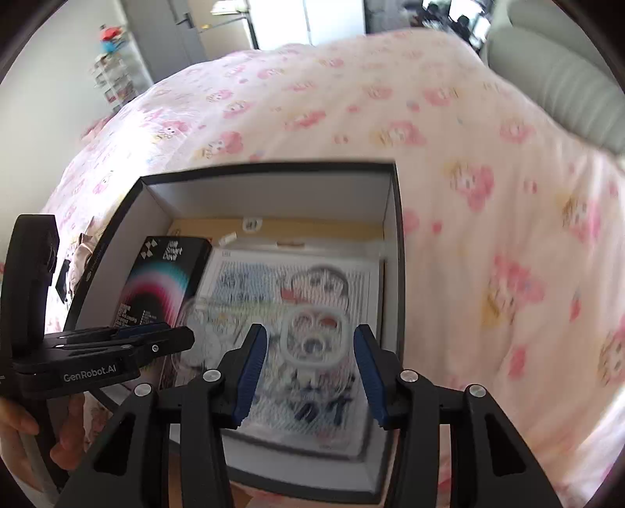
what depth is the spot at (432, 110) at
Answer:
33.8 cm
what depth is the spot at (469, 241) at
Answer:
22.9 cm
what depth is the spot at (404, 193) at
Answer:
27.8 cm
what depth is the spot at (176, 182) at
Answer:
23.5 cm
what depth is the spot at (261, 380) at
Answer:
17.6 cm
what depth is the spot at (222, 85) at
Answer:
56.2 cm
